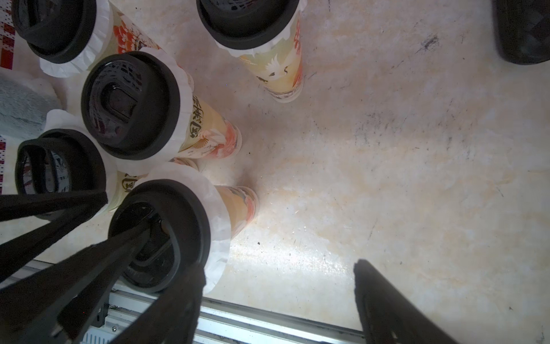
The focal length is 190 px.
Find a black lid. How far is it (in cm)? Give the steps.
Pixel: (130, 92)
Opposite edges: (81, 105), (179, 105)
Size in pixels = 179 − 81 = 98 px
True size ≈ 8.4 cm
Distance from the camera = focal length × true size / size in pixels = 190 × 8.4 / 98 = 16.3 cm
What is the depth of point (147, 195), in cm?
15.0
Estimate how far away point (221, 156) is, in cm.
30.5
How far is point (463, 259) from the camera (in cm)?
26.4
